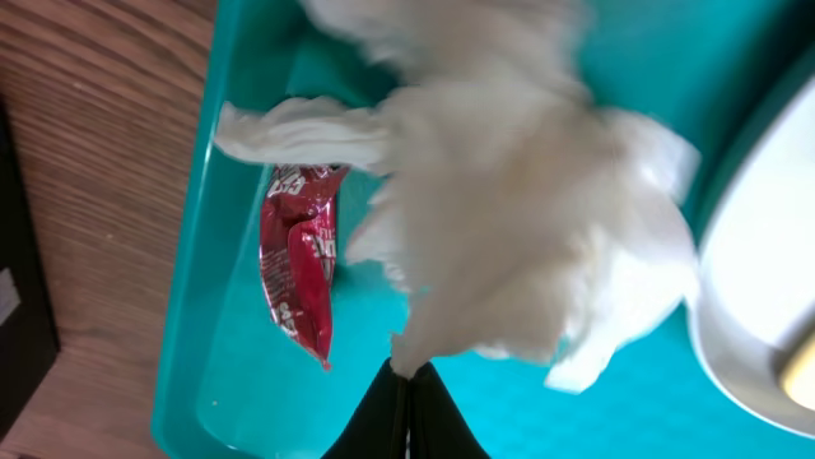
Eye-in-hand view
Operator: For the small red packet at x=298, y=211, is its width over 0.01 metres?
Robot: Yes.
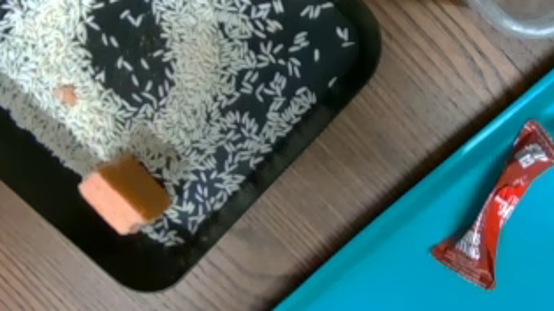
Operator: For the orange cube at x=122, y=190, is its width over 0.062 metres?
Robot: No.
